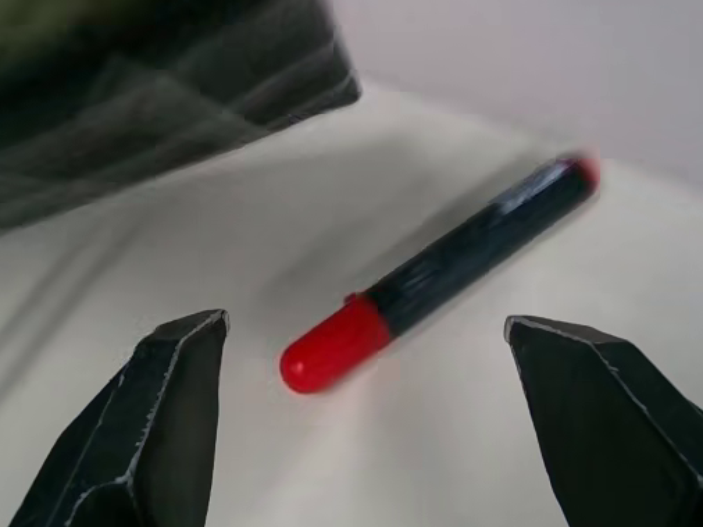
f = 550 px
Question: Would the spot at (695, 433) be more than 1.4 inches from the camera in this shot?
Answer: Yes

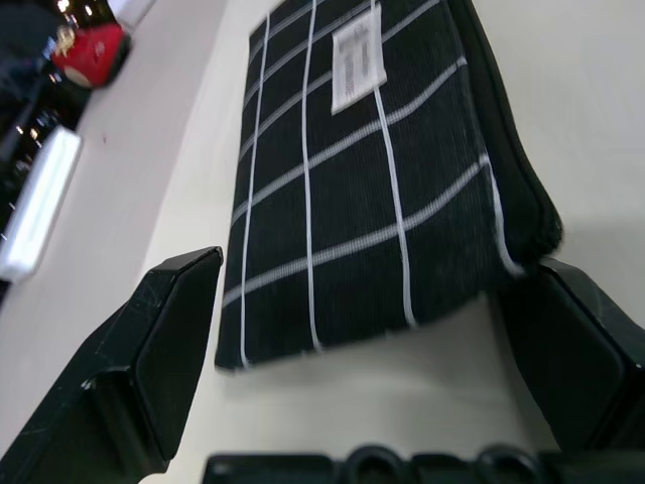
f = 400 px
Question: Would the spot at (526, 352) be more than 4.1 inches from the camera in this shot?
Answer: No

